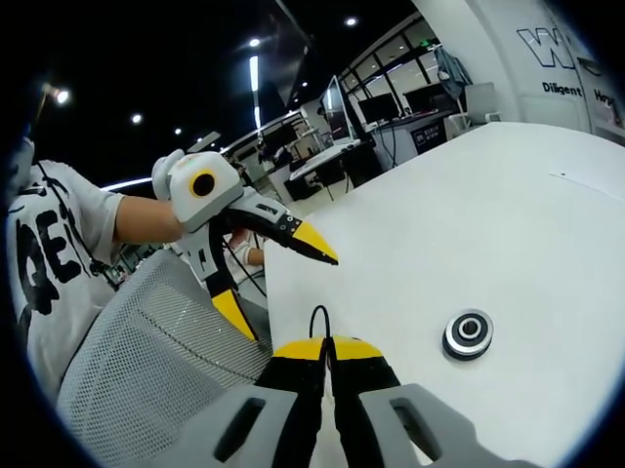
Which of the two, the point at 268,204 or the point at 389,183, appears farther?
the point at 389,183

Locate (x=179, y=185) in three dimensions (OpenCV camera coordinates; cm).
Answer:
(-12.8, -4.9, 14.8)

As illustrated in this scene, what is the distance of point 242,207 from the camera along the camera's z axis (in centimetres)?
20.5

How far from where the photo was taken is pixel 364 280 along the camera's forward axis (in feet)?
0.84

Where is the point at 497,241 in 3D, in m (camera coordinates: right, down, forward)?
(0.213, 0.002, 0.186)

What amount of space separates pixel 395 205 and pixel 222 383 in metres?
0.40

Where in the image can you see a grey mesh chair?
(147, 362)

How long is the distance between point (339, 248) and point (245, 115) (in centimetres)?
517.2

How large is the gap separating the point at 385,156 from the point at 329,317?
2.34 meters

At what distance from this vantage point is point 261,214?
20.0 centimetres

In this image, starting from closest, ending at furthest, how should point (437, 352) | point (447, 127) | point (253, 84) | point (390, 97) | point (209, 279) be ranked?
point (437, 352) < point (209, 279) < point (447, 127) < point (390, 97) < point (253, 84)

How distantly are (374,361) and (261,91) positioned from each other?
15.235 ft

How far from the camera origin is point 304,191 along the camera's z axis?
3.76m

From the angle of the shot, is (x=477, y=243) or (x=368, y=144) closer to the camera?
(x=477, y=243)

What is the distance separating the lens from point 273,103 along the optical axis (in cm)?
416.1

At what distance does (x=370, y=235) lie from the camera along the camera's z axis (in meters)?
0.34

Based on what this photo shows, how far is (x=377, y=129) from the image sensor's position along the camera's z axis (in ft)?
6.95

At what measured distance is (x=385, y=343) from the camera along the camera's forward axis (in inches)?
6.65
